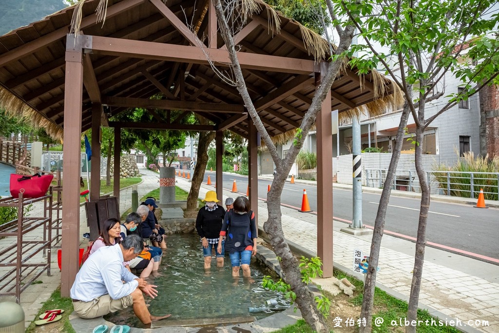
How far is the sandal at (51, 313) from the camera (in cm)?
342.2
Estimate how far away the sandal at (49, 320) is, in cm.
331.2
